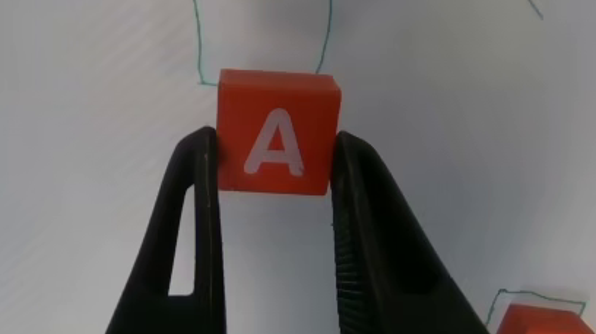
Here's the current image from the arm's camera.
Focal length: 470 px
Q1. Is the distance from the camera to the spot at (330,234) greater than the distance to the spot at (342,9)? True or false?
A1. True

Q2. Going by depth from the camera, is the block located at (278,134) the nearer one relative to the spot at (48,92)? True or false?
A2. True

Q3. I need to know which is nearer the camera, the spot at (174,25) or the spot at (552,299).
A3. The spot at (174,25)

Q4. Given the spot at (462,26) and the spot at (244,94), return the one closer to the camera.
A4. The spot at (244,94)

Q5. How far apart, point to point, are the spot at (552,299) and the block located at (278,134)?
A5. ~6.6 inches

